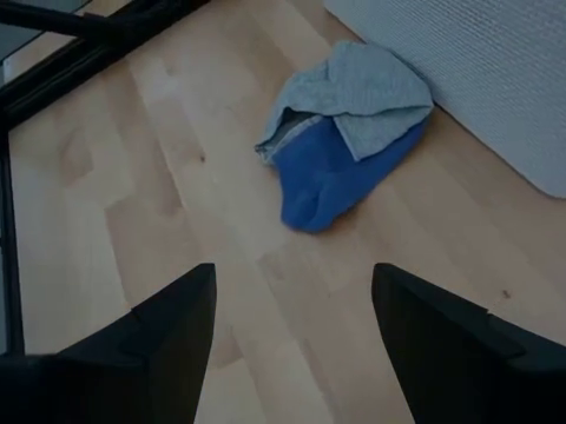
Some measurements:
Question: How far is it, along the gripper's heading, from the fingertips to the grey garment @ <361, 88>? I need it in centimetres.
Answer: 28.2cm.

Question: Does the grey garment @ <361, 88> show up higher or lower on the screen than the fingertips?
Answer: Higher.

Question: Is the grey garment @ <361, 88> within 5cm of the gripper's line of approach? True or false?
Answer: False.

